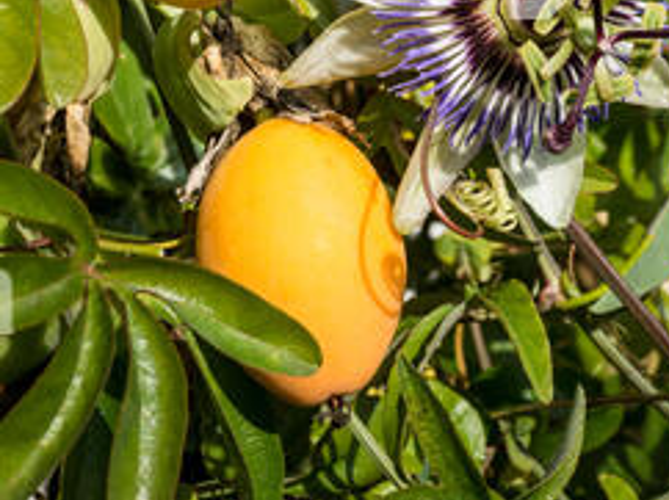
What's the physical length of the ripe orange fruit at pixel (308, 247)? Tell me briefly.
=> Looks like 5 cm.
What width must the gripper clear to close on the ripe orange fruit at pixel (308, 247)? Tell me briefly.
=> I'd estimate 3 cm.
